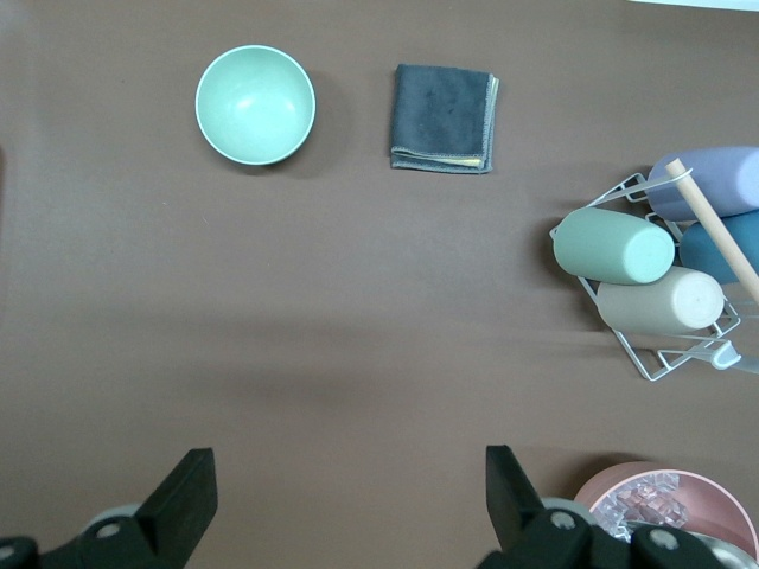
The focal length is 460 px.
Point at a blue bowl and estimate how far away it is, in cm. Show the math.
Location: (254, 97)
Opposite edges: (255, 45), (255, 164)
Size in the image = 164 − 45 = 119 px
Actual size ≈ 13.1 cm
Depth = focal length × actual size / size in the image = 460 × 13.1 / 119 = 50.6 cm
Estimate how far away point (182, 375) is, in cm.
57.6
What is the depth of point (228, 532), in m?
0.580
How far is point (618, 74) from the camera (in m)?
0.566
